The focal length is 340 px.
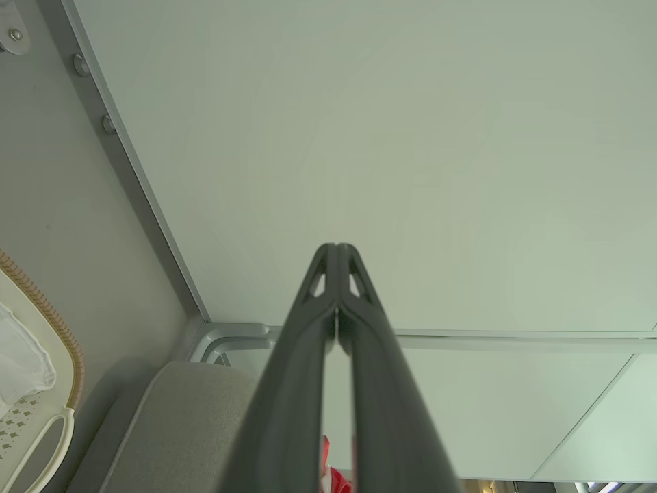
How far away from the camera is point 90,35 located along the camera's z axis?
47.9 cm

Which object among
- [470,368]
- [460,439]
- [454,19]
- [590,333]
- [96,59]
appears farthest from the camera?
[460,439]

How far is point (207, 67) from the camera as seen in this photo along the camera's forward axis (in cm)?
49.9

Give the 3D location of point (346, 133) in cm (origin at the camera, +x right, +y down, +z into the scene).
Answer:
(3.0, -18.6, 54.5)

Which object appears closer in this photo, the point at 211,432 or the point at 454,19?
the point at 454,19

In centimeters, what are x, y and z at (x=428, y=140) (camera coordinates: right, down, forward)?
(16.3, -17.3, 54.0)

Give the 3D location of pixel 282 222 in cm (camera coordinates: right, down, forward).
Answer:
(-9.1, -4.7, 66.8)

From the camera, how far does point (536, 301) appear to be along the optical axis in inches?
29.06

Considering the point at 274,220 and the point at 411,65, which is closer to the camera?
the point at 411,65

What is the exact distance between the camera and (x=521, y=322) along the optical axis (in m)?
0.79

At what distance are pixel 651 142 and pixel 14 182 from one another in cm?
95.8

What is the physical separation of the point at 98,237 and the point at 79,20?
35.6cm

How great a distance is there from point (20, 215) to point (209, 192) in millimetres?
283

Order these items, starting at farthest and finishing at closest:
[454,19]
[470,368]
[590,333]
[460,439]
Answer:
[460,439] → [470,368] → [590,333] → [454,19]

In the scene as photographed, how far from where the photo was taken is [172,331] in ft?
2.79

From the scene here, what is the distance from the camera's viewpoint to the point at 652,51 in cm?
42.8

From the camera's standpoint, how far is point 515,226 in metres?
0.62

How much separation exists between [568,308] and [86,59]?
3.406 feet

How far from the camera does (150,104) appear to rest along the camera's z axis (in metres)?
0.54

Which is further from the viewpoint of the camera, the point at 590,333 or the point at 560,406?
the point at 560,406

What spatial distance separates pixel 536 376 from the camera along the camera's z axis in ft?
2.96

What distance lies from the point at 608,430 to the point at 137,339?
1375 mm

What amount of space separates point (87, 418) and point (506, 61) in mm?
893
